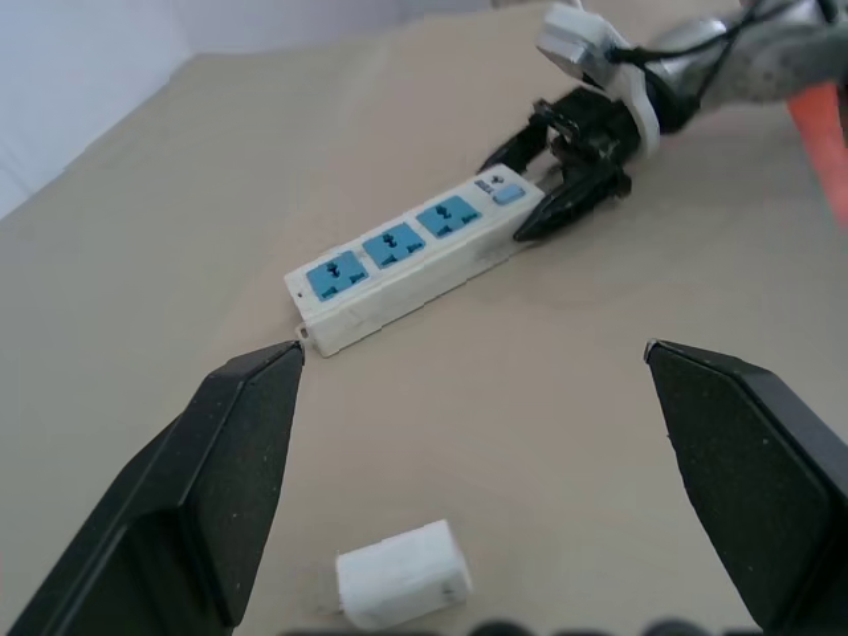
Operator: To keep the blue switch from colliding with the power strip, which sideways direction in the image should it not be moved, right or left?
Robot: left
Operator: Suppose the camera were aimed squarely at the power strip. Which way, left or right, should it pan to center the blue switch?
Robot: right
